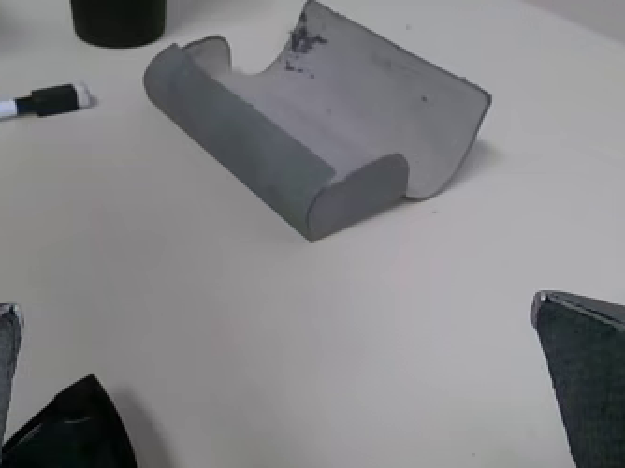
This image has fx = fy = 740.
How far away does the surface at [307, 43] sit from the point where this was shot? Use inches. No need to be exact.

That's 17 inches.

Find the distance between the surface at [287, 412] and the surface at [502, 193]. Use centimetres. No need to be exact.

It's about 17 centimetres.

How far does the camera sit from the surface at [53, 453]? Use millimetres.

The depth is 196 millimetres.

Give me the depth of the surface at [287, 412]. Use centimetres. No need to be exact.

Looks like 24 centimetres.

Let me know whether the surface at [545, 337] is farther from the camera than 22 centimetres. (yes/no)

No

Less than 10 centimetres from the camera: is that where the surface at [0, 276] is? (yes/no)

No

